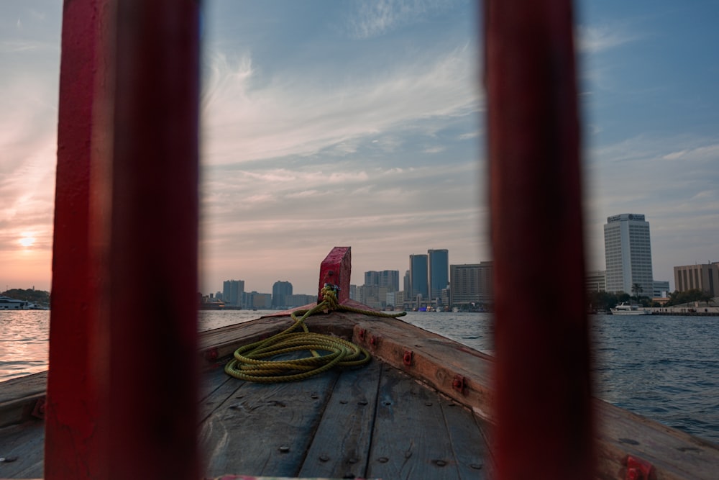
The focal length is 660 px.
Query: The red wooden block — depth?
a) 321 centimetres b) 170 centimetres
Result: a)
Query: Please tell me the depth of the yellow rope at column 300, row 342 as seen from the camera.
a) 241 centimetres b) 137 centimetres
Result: a)
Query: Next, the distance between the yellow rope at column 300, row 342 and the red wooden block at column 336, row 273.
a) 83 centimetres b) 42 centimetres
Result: a)
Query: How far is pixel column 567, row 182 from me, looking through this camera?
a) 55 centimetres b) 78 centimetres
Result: b)
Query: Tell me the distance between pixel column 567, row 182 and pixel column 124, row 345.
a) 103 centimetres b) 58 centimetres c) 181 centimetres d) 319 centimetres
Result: b)
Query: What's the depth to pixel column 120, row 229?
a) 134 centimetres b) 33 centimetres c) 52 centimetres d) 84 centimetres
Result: d)
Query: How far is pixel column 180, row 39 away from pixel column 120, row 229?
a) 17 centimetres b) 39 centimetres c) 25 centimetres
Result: c)
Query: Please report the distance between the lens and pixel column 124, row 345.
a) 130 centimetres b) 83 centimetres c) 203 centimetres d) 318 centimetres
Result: b)
